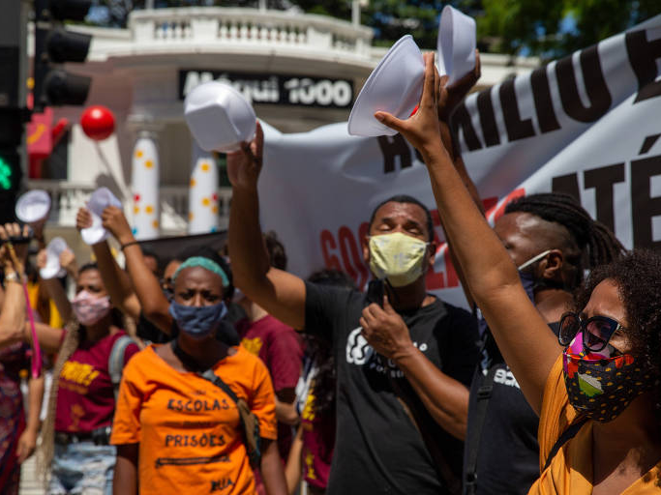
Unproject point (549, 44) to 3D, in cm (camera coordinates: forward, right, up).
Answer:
(1331, 320, 297)

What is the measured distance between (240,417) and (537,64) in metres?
17.2

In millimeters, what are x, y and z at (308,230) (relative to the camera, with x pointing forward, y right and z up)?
(5344, -131, 100)

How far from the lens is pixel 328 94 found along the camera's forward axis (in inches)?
695

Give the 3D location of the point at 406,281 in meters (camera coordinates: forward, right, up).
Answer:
(3.26, 0.27, -0.12)

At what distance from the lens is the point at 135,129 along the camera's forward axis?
58.6 ft

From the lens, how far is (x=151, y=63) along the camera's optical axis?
1737cm

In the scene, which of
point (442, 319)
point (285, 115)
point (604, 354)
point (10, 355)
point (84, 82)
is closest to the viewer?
point (604, 354)

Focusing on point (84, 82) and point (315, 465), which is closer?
point (315, 465)

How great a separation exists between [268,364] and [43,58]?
3.71 meters

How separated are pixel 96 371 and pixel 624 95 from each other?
3161 mm

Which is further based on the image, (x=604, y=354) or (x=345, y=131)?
(x=345, y=131)

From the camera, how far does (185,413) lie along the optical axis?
3636 mm

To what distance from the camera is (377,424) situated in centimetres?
310

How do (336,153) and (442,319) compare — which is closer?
(442,319)

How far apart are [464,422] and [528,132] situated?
153cm

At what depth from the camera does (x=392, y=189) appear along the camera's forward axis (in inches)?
186

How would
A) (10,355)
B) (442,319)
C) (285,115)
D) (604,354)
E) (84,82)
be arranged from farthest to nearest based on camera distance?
(285,115)
(84,82)
(10,355)
(442,319)
(604,354)

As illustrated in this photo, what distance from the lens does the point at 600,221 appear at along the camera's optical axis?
3518 millimetres

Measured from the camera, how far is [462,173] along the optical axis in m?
2.92

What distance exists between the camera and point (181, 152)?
1994 centimetres

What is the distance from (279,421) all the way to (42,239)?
232 cm

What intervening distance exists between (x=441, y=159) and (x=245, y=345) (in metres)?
3.03
